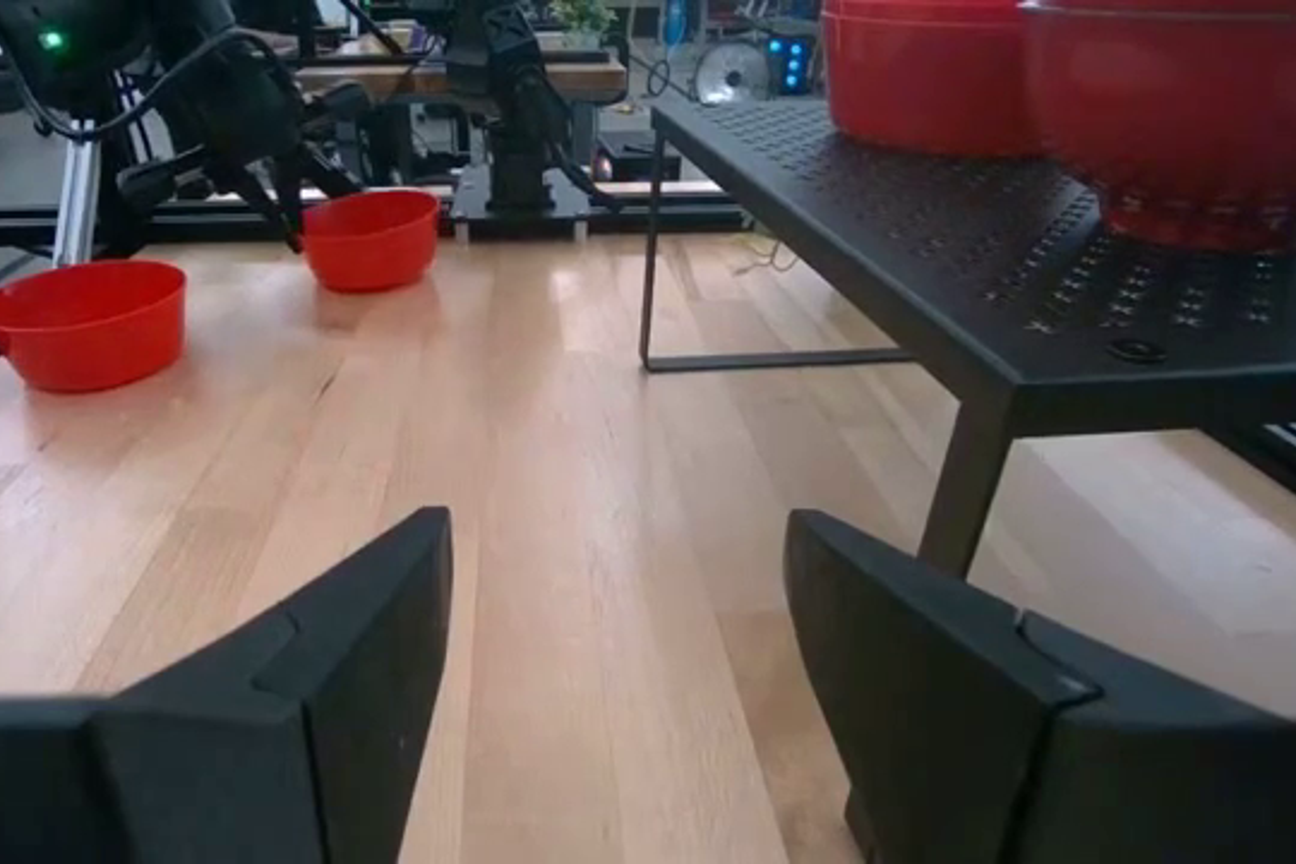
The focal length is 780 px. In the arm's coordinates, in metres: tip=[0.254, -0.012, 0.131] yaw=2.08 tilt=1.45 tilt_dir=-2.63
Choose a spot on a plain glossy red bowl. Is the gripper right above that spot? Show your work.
Plain glossy red bowl: pixel (1170, 94)
Where the gripper would land: below the picture
Error right in the picture ~ 0.136 m
Error up in the picture ~ 0.108 m
Picture right, in the arm's axes = (cos(yaw), sin(yaw)) = (cos(2.08), sin(2.08)) = (-0.487, 0.873)
Picture up, in the arm's axes = (-sin(yaw), cos(yaw)) = (-0.873, -0.487)
Move = error right * picture right + error up * picture up = 0.136 * (-0.487, 0.873) + 0.108 * (-0.873, -0.487) = (-0.161, 0.066) m
Target = tip + move = (0.254, -0.012) + (-0.161, 0.066) = (0.093, 0.054) m
Length of the move = sqrt((-0.161)**2 + 0.066**2) = 0.174 m
Lined up (within 0.02 m)? 0.174 >= 0.02, so no
